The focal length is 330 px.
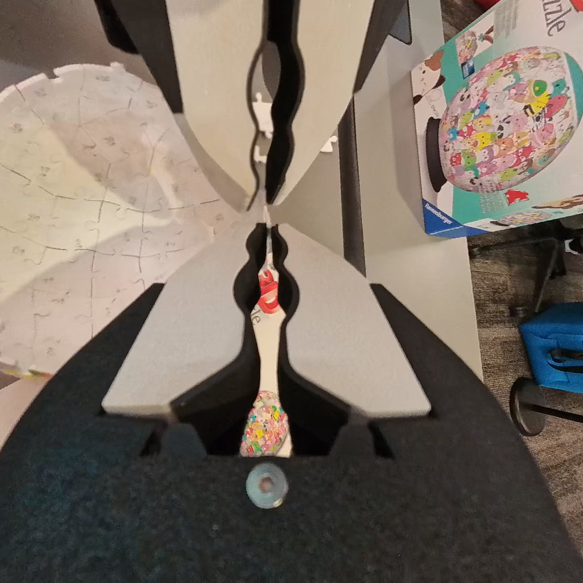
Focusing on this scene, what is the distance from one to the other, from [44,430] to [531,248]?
2182 mm

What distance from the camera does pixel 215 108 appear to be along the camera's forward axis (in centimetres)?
9.7

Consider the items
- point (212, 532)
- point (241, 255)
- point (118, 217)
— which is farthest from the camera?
point (118, 217)

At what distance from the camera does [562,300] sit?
6.318 ft

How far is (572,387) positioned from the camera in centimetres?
156.7

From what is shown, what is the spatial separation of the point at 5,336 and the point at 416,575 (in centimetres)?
14.5

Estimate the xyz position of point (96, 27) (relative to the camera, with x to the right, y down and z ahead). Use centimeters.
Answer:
(-13.0, -17.6, 19.3)

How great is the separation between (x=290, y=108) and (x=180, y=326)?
0.08 meters

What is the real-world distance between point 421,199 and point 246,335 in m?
0.33

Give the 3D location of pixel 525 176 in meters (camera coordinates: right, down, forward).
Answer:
(0.186, -0.095, 0.271)

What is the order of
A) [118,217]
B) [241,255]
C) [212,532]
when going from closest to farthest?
[212,532] → [241,255] → [118,217]

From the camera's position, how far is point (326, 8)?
0.09 metres

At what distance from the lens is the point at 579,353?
1.48m

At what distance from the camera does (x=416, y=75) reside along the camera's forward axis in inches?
13.96

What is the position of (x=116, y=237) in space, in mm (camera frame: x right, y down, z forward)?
(-98, -31, 177)

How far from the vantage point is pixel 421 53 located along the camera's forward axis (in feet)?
1.23

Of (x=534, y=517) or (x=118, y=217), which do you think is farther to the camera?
(x=118, y=217)

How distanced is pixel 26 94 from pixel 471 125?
0.34 meters

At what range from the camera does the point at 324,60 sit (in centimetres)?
10.1

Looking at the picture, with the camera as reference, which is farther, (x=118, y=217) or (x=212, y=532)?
(x=118, y=217)

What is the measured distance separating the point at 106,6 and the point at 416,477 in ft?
0.44

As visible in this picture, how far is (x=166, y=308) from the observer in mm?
84

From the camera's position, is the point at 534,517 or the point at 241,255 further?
the point at 241,255
